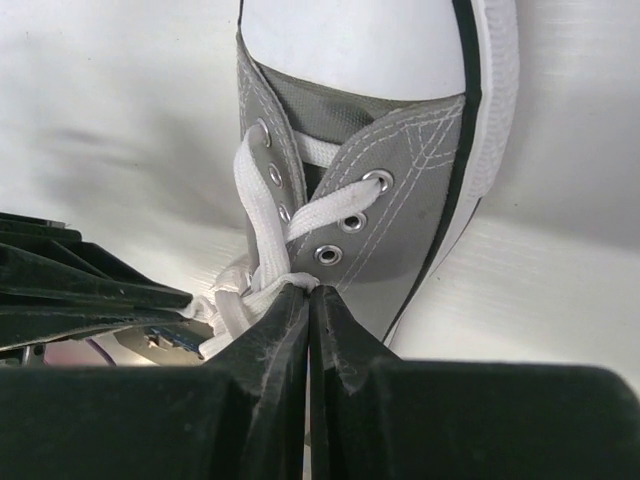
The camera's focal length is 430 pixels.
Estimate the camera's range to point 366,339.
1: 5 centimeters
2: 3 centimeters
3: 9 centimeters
3
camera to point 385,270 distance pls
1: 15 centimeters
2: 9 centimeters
1
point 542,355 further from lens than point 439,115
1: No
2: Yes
2
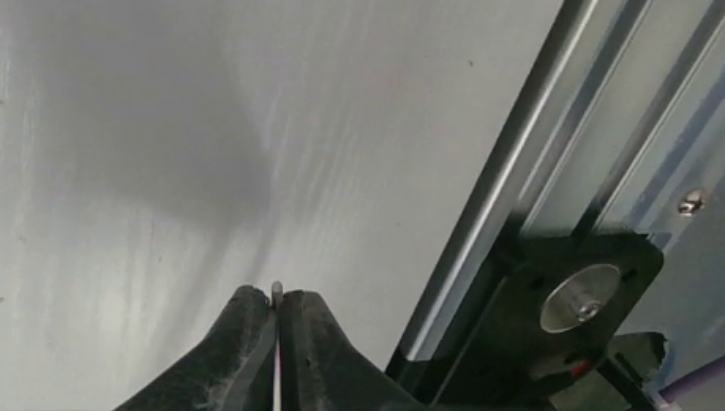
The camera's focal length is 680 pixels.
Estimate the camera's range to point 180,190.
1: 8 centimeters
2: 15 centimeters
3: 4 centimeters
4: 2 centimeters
2
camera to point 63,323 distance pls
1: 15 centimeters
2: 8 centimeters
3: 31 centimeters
1
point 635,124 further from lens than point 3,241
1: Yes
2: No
1
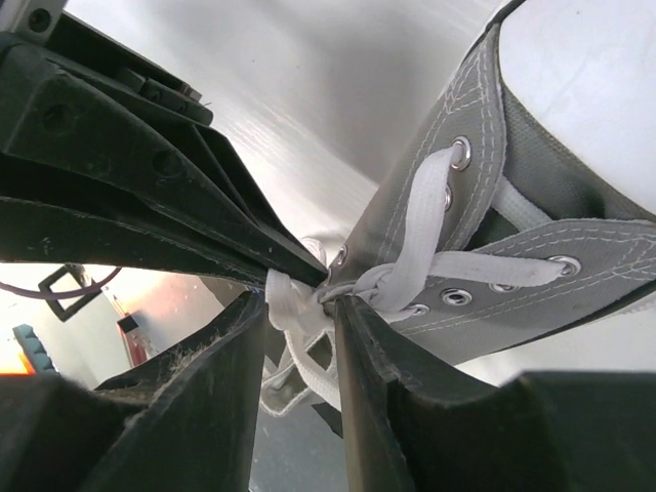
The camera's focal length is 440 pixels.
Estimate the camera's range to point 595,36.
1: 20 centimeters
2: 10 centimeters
2
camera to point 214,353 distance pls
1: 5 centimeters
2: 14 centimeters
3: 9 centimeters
3
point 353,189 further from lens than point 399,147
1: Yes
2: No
1
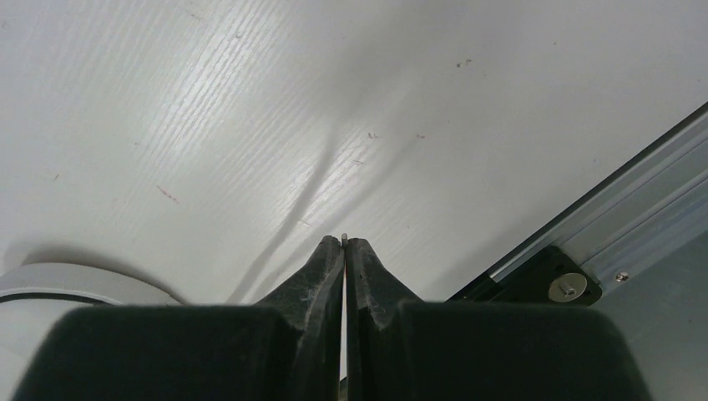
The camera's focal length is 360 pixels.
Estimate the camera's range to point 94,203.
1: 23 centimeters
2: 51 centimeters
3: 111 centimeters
1
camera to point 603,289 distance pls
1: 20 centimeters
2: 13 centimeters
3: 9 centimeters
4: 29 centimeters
4
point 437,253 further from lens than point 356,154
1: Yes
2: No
1
